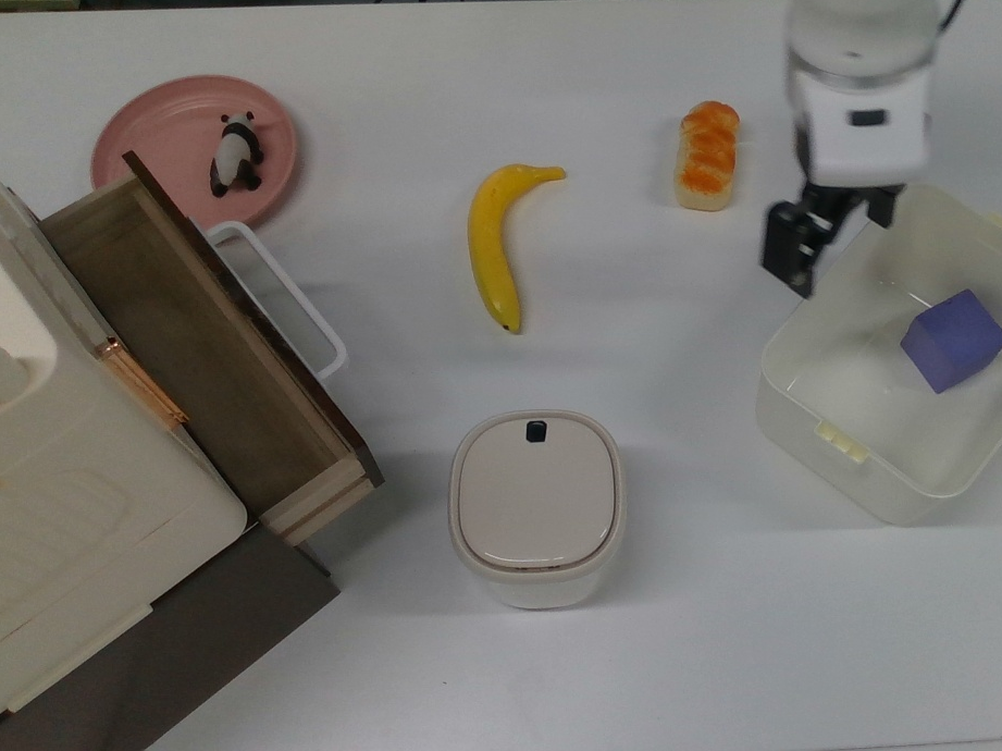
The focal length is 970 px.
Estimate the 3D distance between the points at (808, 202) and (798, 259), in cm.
4.2
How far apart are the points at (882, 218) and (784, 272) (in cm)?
12.5
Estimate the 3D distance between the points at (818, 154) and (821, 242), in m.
0.136
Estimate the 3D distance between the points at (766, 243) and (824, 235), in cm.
4.1
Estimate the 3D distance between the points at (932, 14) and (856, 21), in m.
0.050
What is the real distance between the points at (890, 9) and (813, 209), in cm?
17.2
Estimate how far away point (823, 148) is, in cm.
54.7
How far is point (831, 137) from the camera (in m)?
0.547
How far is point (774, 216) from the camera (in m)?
0.648
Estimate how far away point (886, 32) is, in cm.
52.1
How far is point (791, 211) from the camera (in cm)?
64.7
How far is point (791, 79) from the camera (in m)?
0.586
